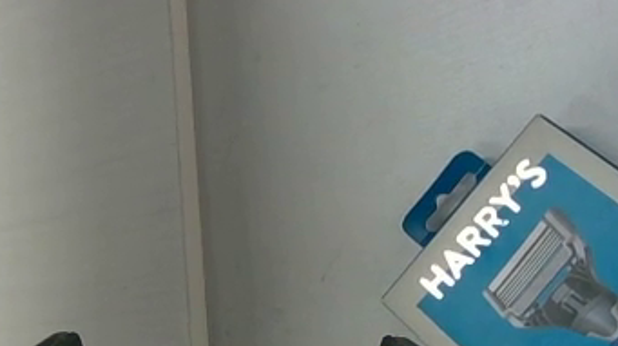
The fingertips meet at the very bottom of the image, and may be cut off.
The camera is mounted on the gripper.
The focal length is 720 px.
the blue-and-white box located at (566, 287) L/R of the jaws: right
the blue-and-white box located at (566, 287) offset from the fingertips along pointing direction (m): 0.097
